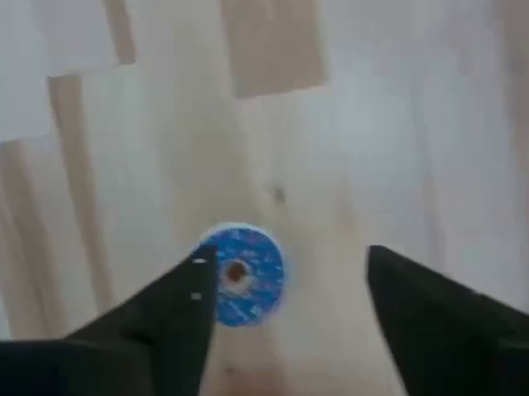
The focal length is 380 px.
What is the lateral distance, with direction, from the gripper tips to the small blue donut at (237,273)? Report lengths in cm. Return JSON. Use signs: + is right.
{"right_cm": -1.9}
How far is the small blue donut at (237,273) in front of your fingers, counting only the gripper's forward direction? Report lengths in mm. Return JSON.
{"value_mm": 56}
